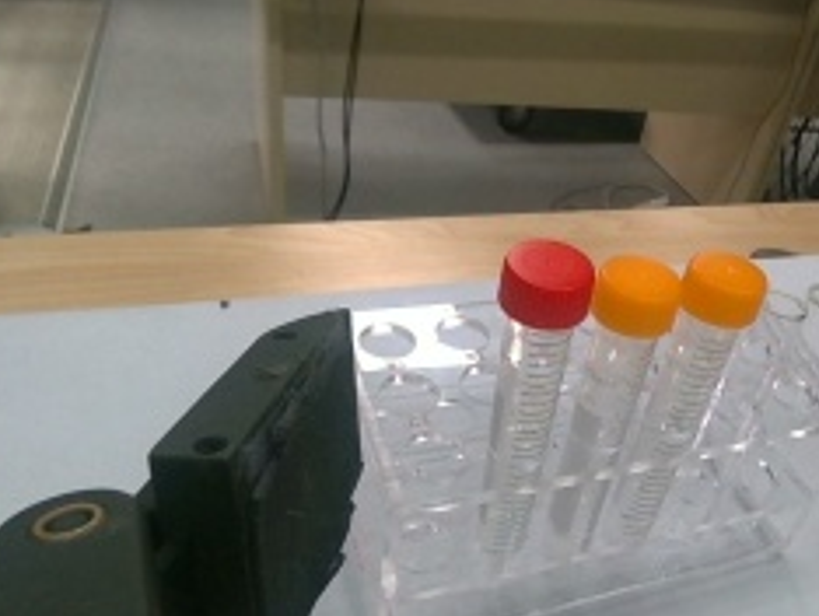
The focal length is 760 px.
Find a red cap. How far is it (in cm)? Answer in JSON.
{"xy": [547, 274], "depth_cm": 16.7}
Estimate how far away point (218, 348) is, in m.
0.32
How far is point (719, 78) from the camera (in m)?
1.69
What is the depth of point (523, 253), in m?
0.17
